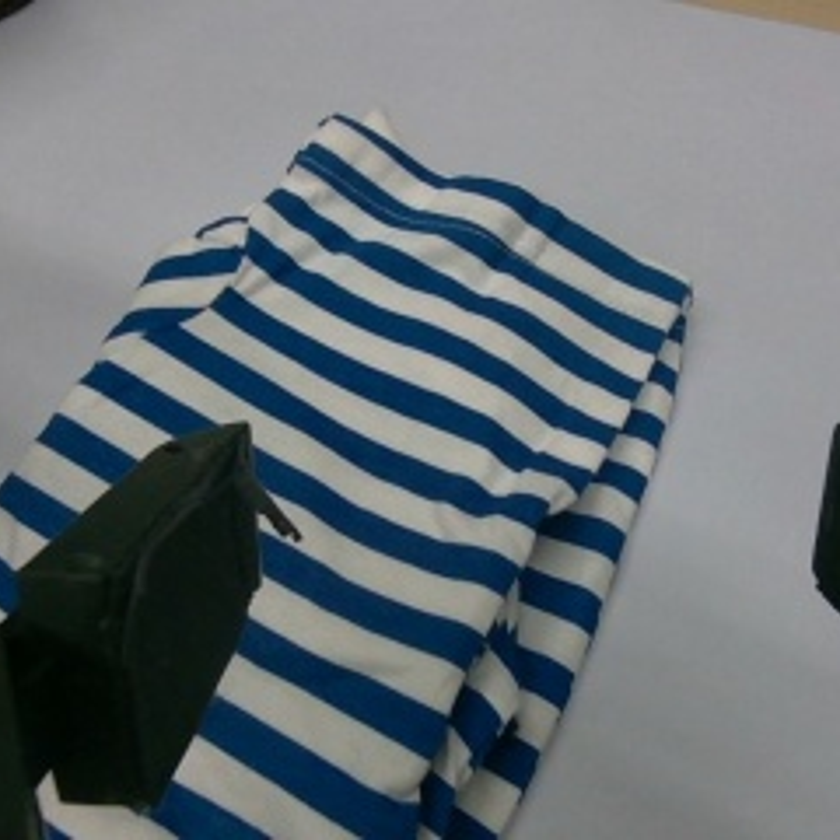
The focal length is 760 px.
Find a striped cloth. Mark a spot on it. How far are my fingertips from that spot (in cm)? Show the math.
Where the fingertips would meet: pixel (531, 463), depth: about 11.2 cm
Striped cloth: pixel (432, 341), depth: about 21.0 cm
Ahead = object depth - fingertip depth = 21.0 - 11.2 = 9.8 cm
Right of the fingertips: about -1.9 cm
Down from the fingertips: about -2.8 cm
Total distance = sqrt(ahead^2 + right^2 + down^2) = sqrt(9.8^2 + (-1.9)^2 + (-2.8)^2) = 10.4 cm
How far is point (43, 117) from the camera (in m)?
0.312
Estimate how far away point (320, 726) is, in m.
0.158
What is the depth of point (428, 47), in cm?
34.1
